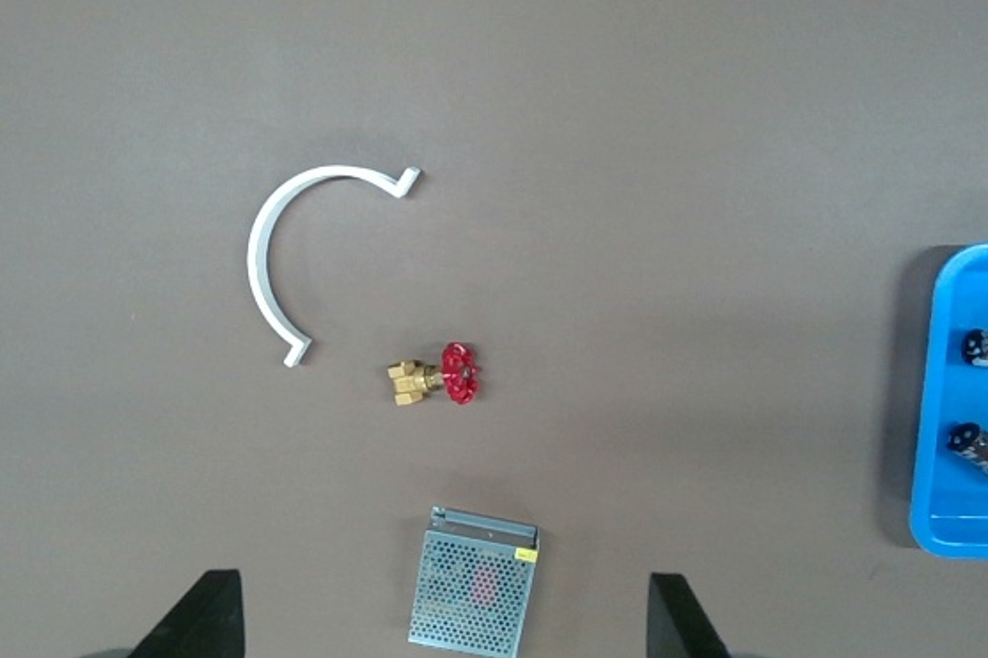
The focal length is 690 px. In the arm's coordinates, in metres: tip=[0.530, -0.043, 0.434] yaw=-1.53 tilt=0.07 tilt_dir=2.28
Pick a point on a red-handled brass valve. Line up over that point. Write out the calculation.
Red-handled brass valve: pixel (414, 378)
Spot straight below the gripper: (506, 355)
Error right in the picture ≈ -0.078 m
Error up in the picture ≈ -0.016 m
Picture right, in the arm's axes = (cos(yaw), sin(yaw)) = (cos(-1.53), sin(-1.53)) = (0.041, -0.999)
Picture up, in the arm's axes = (-sin(yaw), cos(yaw)) = (0.999, 0.041)
Move = error right * picture right + error up * picture up = -0.078 * (0.041, -0.999) + (-0.016) * (0.999, 0.041) = (-0.019, 0.077) m
Goal = tip + move = (0.530, -0.043) + (-0.019, 0.077) = (0.511, 0.034) m
Length of the move = sqrt((-0.019)^2 + 0.077^2) = 0.079 m
Lined up already (within 0.02 m)? 0.079 >= 0.02, so no
